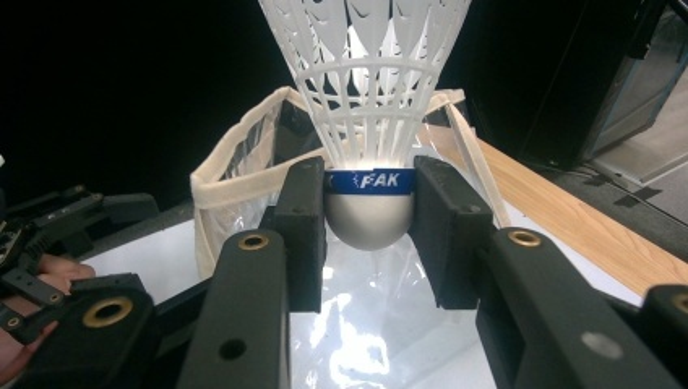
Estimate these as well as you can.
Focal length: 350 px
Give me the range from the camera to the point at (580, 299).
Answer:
about 57 millimeters
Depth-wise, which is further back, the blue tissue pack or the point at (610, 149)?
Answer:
not in frame
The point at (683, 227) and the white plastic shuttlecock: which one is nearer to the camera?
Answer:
the white plastic shuttlecock
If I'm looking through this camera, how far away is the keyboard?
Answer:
keyboard not found
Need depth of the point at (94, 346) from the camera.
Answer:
about 51 millimeters
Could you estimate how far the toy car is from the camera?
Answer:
not visible
